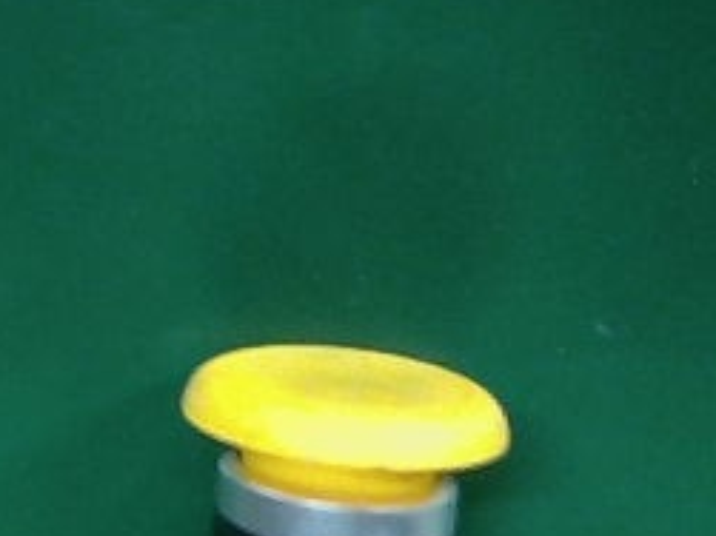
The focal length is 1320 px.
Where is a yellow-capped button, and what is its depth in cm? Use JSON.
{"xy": [329, 423], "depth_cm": 15.3}
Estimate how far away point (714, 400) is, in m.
0.172
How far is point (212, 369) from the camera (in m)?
0.167
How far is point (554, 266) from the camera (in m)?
0.171
